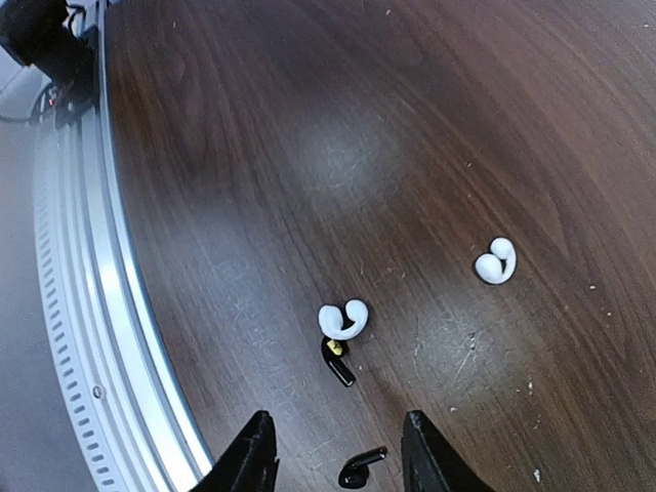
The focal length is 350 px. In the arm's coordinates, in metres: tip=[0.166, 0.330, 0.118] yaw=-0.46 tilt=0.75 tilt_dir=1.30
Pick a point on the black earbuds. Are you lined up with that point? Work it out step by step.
Black earbuds: at (338, 362)
Spot straight below the gripper: (369, 392)
Offset right in the picture ≈ -0.017 m
Offset up in the picture ≈ 0.019 m
Picture right, in the arm's axes = (cos(yaw), sin(yaw)) = (cos(-0.46), sin(-0.46)) = (0.896, -0.444)
Picture up, in the arm's axes = (-sin(yaw), cos(yaw)) = (0.444, 0.896)
Move = offset right * picture right + offset up * picture up = -0.017 * (0.896, -0.444) + 0.019 * (0.444, 0.896) = (-0.007, 0.025) m
Target = tip + move = (0.166, 0.330) + (-0.007, 0.025) = (0.159, 0.355) m
Distance to move = sqrt((-0.007)^2 + 0.025^2) = 0.026 m
Lined up (within 0.02 m)? 0.026 >= 0.02, so no
